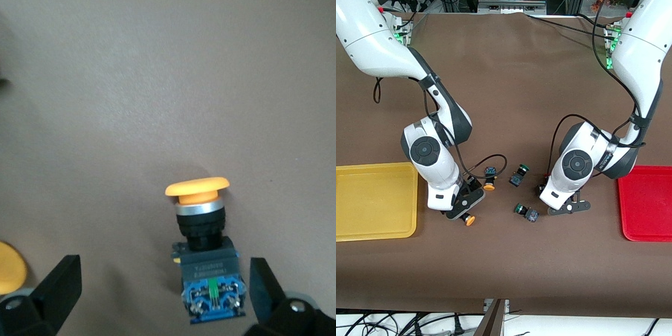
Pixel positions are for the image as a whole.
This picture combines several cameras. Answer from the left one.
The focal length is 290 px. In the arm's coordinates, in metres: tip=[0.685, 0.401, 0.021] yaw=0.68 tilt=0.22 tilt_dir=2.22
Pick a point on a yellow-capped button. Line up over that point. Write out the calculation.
Yellow-capped button: pixel (204, 258)
Spot straight below the gripper: (170, 253)
Error right in the image ≈ 0.021 m
Error up in the image ≈ 0.004 m
Image right, in the arm's axes = (cos(yaw), sin(yaw)) = (cos(0.68), sin(0.68)) = (0.778, 0.629)
Image up, in the arm's axes = (-sin(yaw), cos(yaw)) = (-0.629, 0.778)
Move = error right × image right + error up × image up = 0.021 × (0.778, 0.629) + 0.004 × (-0.629, 0.778) = (0.014, 0.016) m
New position = tip + move = (0.685, 0.401) + (0.014, 0.016) = (0.699, 0.417) m
Length of the move = √(0.014² + 0.016²) = 0.021 m
Lined up before moving (within 0.02 m)? 0.021 ≥ 0.02, so no
